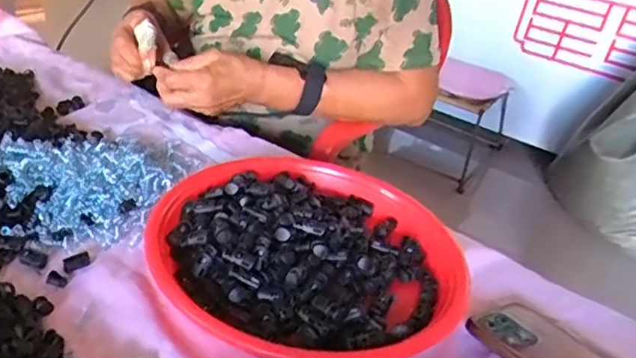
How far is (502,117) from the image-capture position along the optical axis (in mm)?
1890

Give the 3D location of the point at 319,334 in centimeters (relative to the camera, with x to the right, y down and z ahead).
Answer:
(0.0, 10.5, 40.1)

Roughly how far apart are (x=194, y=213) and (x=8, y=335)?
0.174 meters

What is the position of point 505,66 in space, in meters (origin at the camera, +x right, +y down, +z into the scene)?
(0.575, -0.351, 1.855)

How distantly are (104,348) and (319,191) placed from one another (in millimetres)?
260

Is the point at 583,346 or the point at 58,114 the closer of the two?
the point at 583,346

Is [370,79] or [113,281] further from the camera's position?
[370,79]

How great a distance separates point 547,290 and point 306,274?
21.4 cm

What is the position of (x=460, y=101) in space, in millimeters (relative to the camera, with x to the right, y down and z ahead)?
(407, -226, 1723)

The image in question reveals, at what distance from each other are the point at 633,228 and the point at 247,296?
136.0 cm

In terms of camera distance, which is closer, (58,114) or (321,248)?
(321,248)

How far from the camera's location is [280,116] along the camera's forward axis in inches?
31.62

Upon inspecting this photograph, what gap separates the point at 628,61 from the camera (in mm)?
1758

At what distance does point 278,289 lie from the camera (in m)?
0.439

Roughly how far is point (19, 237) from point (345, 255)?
26.2 cm

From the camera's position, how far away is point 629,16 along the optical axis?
1697 millimetres

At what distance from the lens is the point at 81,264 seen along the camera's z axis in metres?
0.437

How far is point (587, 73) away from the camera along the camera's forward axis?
1783mm

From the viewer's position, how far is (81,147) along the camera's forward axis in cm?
54.2

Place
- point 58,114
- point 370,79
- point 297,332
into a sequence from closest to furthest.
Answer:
point 297,332 < point 58,114 < point 370,79

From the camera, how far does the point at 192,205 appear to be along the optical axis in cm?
49.6

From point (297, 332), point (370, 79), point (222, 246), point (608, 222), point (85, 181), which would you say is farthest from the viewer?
point (608, 222)

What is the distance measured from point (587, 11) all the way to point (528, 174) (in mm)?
518
